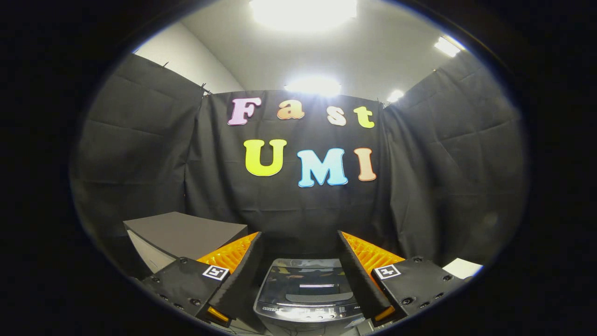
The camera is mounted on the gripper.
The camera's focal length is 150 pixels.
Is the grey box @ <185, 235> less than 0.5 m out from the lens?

yep

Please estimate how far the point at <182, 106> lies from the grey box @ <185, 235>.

1.227 m

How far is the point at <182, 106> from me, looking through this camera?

0.858 m

